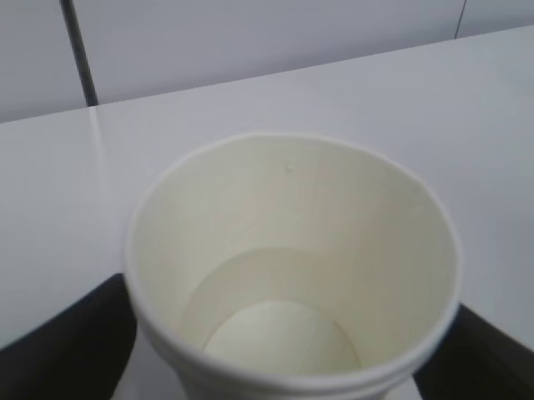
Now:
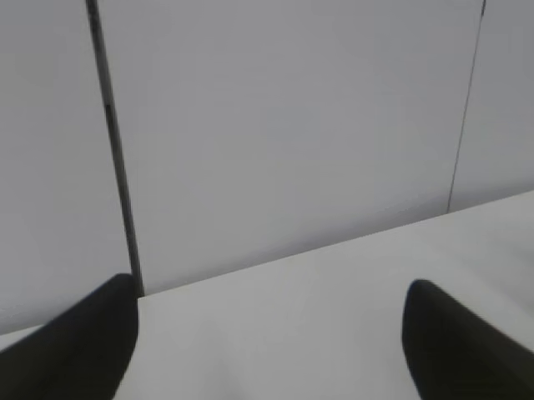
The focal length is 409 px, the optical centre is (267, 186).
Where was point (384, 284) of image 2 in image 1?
[383, 95]
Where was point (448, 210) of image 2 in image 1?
[455, 36]
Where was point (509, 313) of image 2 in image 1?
[526, 118]
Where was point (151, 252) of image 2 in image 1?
[100, 47]
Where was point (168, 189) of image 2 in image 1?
out of view
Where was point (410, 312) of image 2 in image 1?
on the gripper
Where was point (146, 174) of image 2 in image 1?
out of view
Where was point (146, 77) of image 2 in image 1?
out of view
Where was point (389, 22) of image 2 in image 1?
out of view
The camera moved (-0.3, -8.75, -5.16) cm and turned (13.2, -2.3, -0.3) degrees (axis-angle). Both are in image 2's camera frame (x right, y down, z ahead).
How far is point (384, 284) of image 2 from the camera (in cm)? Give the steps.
In image 1: (383, 95)
Lens distortion: small
Without the rotation = (383, 95) rotated by (-13.2, 2.3, 0.3) degrees = (398, 191)
Shift in y = 191 − 284 = -93 px
Pixels from centre = 191 − 186 = 5 px
Depth = (focal length × move down − pixels from centre × move ahead) ÷ shift = (409 × (-8.75) − 5 × (-5.16)) ÷ (-93) = (-3578.75 − (-25.8)) ÷ (-93) = -3552.95 ÷ (-93) = 38.2 cm
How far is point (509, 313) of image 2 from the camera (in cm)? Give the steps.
In image 1: (526, 118)
Lens distortion: small
Without the rotation = (526, 118) rotated by (-13.2, 2.3, 0.3) degrees = (547, 214)
Shift in y = 214 − 313 = -99 px
Pixels from centre = 214 − 186 = 28 px
Depth = (focal length × move down − pixels from centre × move ahead) ÷ shift = (409 × (-8.75) − 28 × (-5.16)) ÷ (-99) = (-3578.75 − (-144.48)) ÷ (-99) = -3434.27 ÷ (-99) = 34.7 cm
